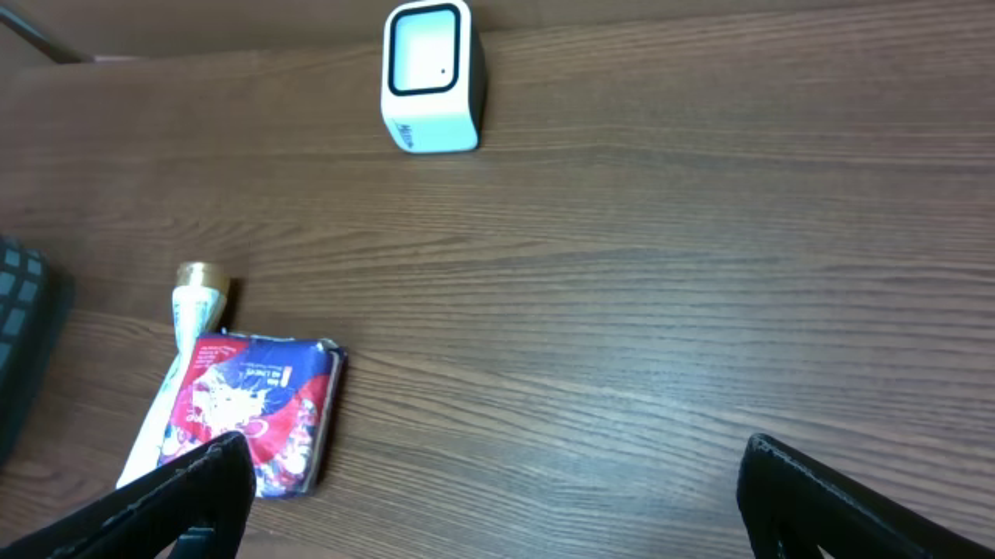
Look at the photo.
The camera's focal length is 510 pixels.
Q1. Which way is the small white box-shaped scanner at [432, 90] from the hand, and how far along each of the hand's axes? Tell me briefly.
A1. Approximately 58mm left, 35mm up and 423mm forward.

